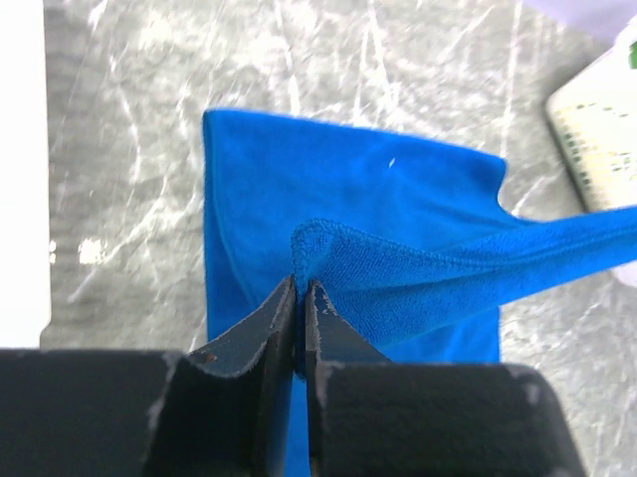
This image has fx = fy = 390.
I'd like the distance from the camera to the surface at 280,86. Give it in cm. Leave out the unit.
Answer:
30.9
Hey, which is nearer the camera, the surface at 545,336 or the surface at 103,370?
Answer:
surface at 103,370
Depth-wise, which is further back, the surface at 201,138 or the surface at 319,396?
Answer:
surface at 201,138
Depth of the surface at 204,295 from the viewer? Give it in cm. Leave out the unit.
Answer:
26.8
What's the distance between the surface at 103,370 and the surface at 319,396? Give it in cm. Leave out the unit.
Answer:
1.9
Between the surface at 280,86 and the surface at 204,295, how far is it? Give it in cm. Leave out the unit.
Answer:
17.2
